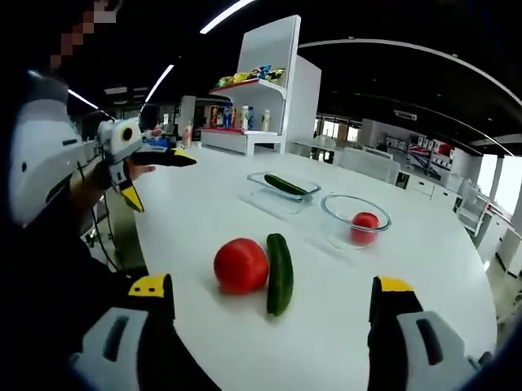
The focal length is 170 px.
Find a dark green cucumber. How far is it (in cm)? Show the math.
Pixel: (280, 183)
Endpoints: (264, 176), (303, 195)
Size in pixels = √((303 - 264)² + (195 - 176)²) = 43 px
Actual size ≈ 13.9 cm
Depth = focal length · actual size / size in pixels = 170 · 13.9 / 43 = 55.0 cm
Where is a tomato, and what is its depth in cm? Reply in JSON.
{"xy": [240, 261], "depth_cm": 19.6}
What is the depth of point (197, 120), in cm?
632.7
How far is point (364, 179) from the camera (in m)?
0.908
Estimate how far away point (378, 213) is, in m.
0.369
